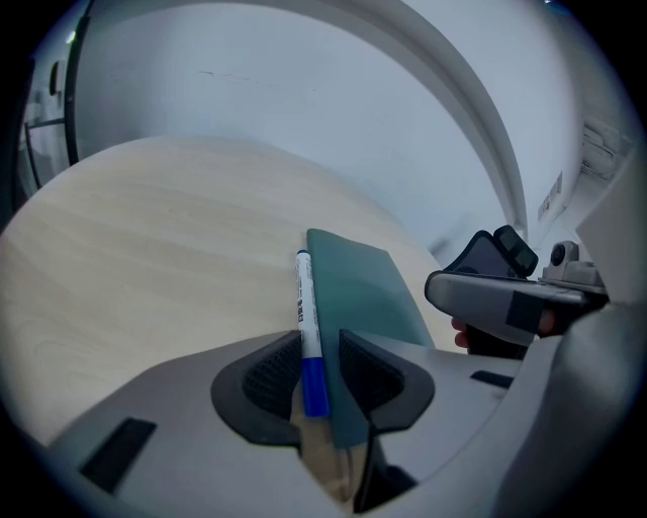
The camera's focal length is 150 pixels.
Question: Now find how far the surface at (358, 261) is from the marker at (306, 324). Tell me briefly.
Answer: Best guess: 11.1 cm.

Question: Could you estimate how far the marker at (306, 324) is from the camera? Tell me briefly.
Answer: 12.0 cm or so.

Question: When you look at this picture and think about how far things are from the camera, which would you say is nearer, the surface at (304, 207) or the surface at (401, 247)? Tell me briefly.
Answer: Closer: the surface at (304, 207)

Question: Distance from camera: which is greater, the surface at (352, 252) or the surface at (280, 346)? Answer in a sentence.
Answer: The surface at (352, 252) sits farther back.

Question: Please tell me the depth of the surface at (358, 261) as seen from the camera. Tell me briefly.
Answer: 20.0 cm.

